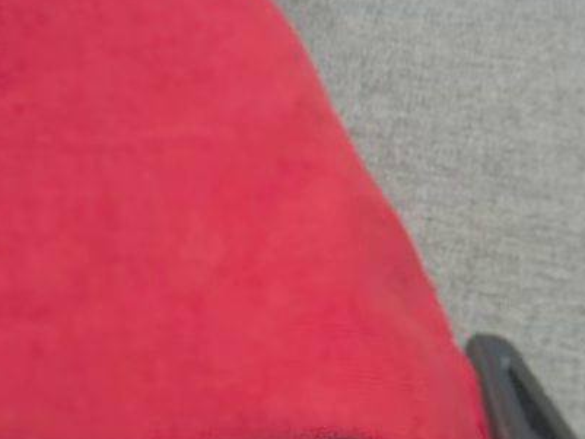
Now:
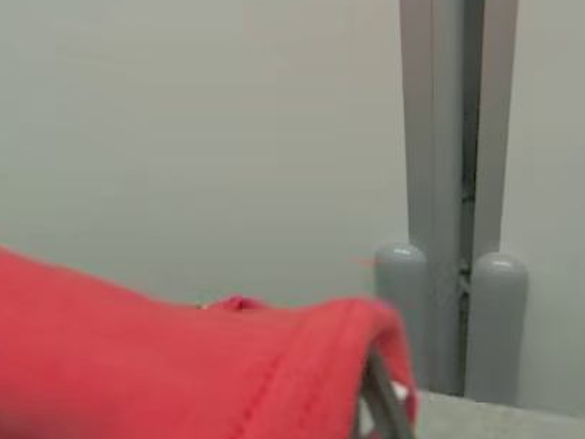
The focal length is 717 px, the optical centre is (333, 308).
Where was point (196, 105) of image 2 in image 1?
out of view
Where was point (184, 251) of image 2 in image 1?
out of view
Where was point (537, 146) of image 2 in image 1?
out of view
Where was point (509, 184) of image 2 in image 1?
out of view
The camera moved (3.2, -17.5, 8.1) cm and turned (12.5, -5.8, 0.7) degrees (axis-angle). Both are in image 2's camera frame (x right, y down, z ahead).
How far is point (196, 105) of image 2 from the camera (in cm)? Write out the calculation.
Same point in image 1: out of view, so can't triangulate
Depth by eye ~ 50.3 cm
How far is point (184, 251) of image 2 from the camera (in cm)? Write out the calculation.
Same point in image 1: out of view, so can't triangulate
Depth by eye ~ 58.9 cm
